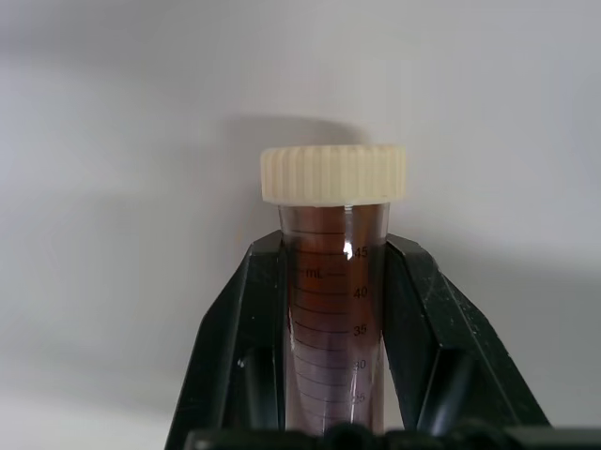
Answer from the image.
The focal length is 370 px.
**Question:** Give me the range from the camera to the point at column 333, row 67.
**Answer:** The depth is 99 mm.

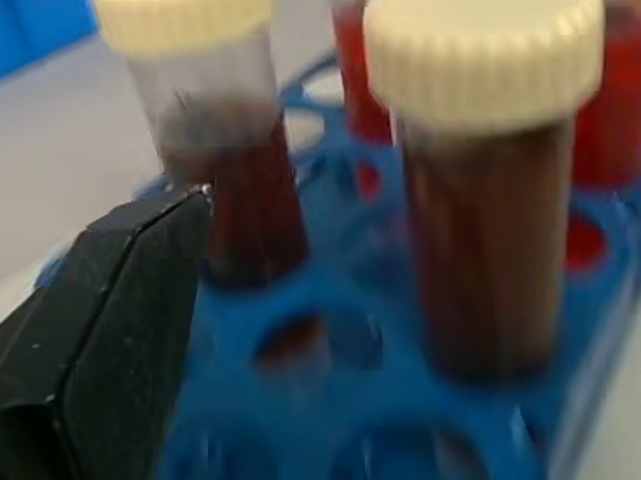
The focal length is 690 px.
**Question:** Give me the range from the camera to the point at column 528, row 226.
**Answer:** The depth is 111 mm.

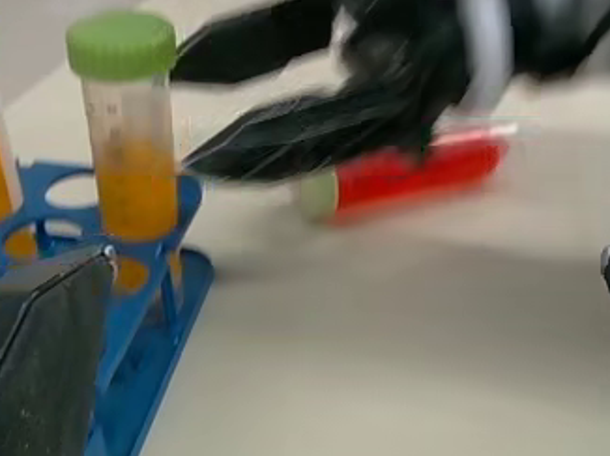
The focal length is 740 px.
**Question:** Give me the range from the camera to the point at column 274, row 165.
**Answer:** The depth is 246 mm.

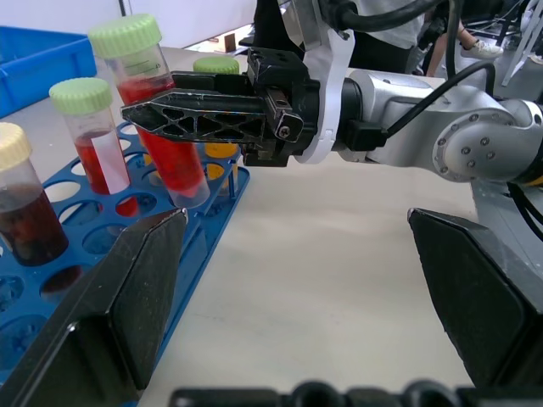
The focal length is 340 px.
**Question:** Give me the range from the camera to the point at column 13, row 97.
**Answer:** The depth is 441 mm.

